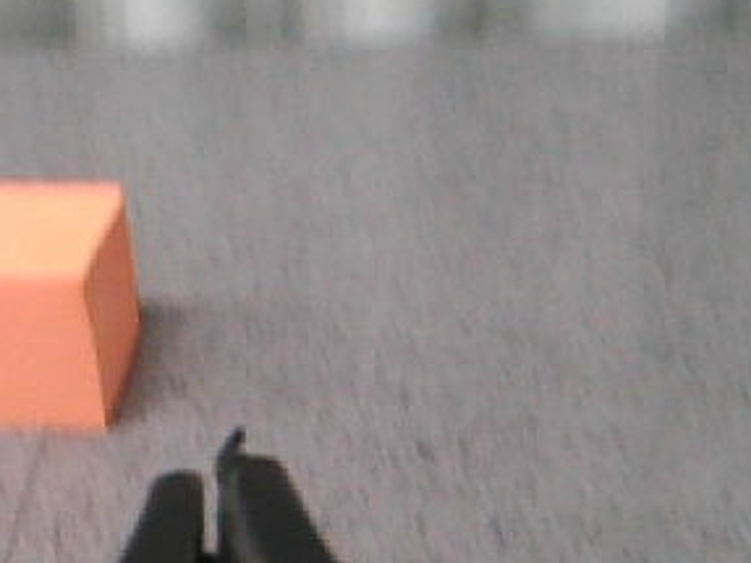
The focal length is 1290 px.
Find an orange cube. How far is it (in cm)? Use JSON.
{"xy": [19, 302], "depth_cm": 40.7}
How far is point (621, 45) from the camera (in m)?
0.686
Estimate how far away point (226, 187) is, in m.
0.570
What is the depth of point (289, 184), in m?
0.569
